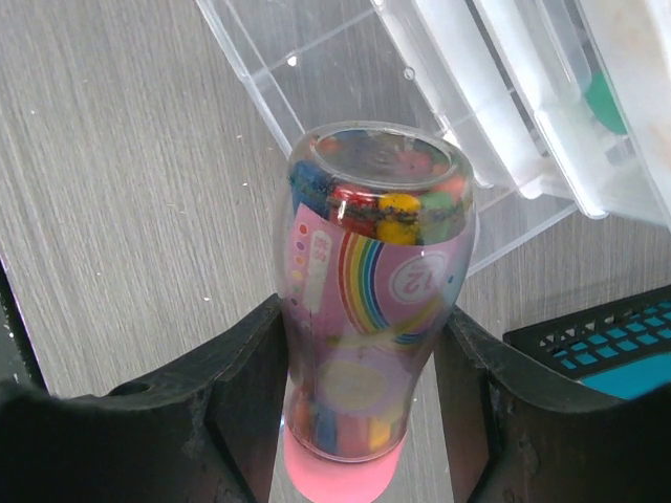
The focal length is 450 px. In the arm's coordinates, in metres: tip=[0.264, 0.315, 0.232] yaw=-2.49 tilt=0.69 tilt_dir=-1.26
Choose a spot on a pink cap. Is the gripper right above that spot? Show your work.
Pink cap: at (332, 482)
Going straight down, the gripper lands at: (361, 304)
Gap right in the picture ≈ -0.012 m
Gap up in the picture ≈ -0.056 m
Picture right, in the arm's axes = (cos(yaw), sin(yaw)) = (cos(-2.49), sin(-2.49)) = (-0.795, -0.606)
Picture up, in the arm's axes = (-sin(yaw), cos(yaw)) = (0.606, -0.795)
Move = gap right · picture right + gap up · picture up = -0.012 · (-0.795, -0.606) + (-0.056) · (0.606, -0.795) = (-0.024, 0.052) m
New position = tip + move = (0.264, 0.315) + (-0.024, 0.052) = (0.240, 0.367) m
Length of the move = √((-0.024)² + 0.052²) = 0.057 m
Lined up (within 0.02 m)? 0.057 ≥ 0.02, so no
